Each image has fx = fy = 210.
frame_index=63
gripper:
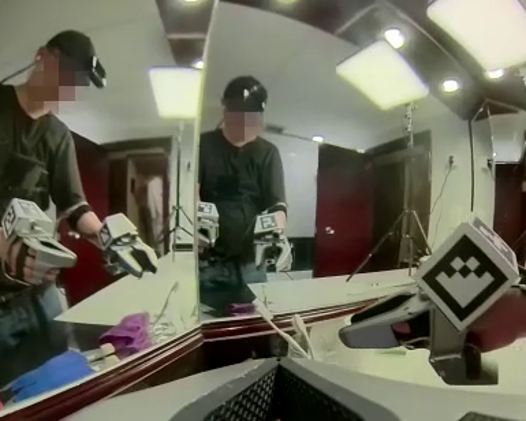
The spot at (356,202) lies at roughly 2.07 m from the camera.
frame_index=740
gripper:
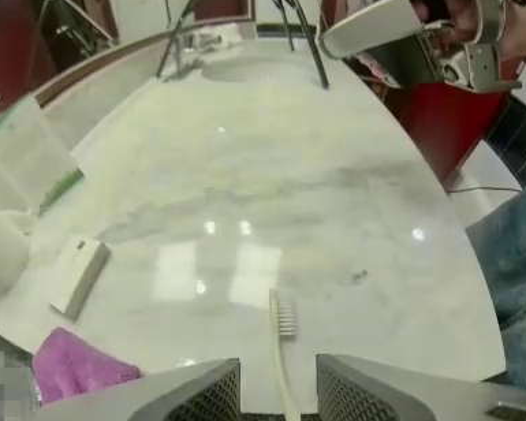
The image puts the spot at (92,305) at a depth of 0.14 m.
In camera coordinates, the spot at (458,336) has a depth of 0.11 m.
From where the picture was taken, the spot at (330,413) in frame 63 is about 0.05 m away.
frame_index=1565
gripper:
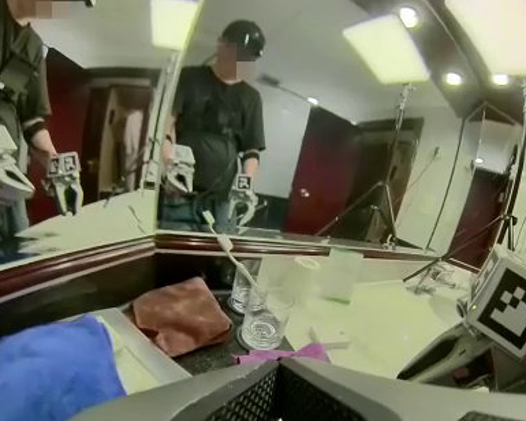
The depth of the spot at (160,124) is 0.34 m.
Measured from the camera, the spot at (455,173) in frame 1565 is 1.21 m away.
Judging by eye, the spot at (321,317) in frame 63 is 0.40 m from the camera.
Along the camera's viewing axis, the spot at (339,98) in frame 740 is 0.40 m out.
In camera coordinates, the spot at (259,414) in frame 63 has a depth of 0.06 m.
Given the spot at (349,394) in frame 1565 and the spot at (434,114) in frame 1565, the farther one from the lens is the spot at (434,114) in frame 1565.
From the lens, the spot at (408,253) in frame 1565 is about 0.75 m away.
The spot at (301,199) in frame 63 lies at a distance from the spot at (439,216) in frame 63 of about 1.26 m.
